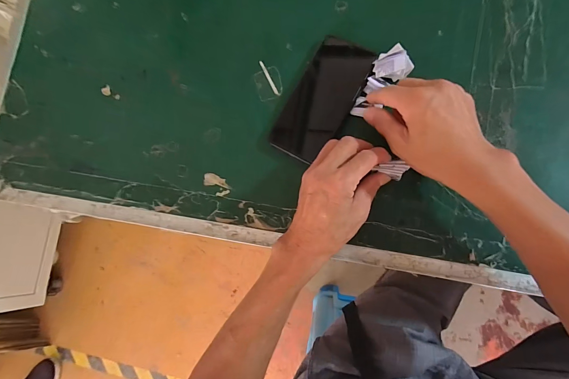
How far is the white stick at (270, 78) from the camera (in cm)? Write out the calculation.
Edges: (259, 60), (278, 96)
Actual size ≈ 5.2 cm
Size in pixels = √((278 - 259)² + (96 - 60)²) = 41 px
Focal length ≈ 300 px
Distance from the camera = focal length · actual size / size in pixels = 300 · 5.2 / 41 = 38.0 cm
